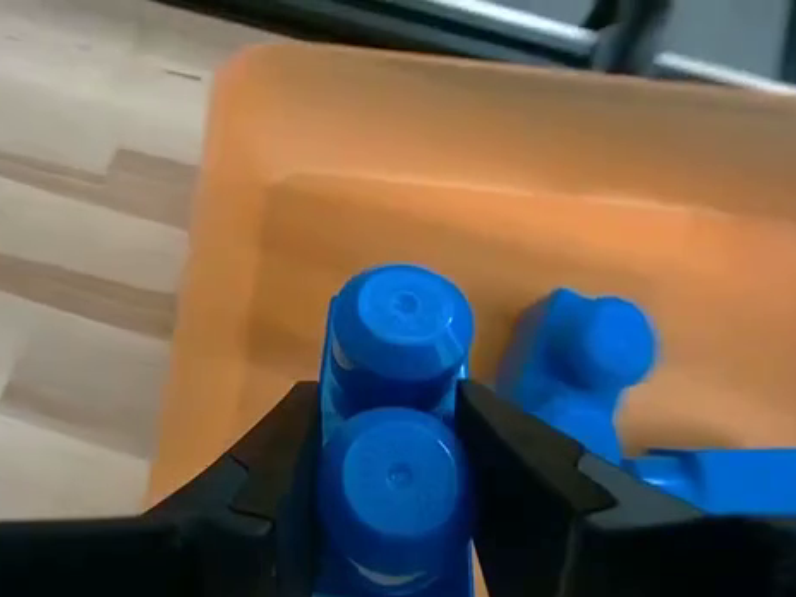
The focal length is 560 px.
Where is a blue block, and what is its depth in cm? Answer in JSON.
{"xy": [393, 498], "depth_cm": 8.0}
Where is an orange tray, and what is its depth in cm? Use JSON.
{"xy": [676, 196], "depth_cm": 22.4}
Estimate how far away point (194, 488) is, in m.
0.065
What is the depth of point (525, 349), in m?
0.188
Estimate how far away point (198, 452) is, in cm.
20.8
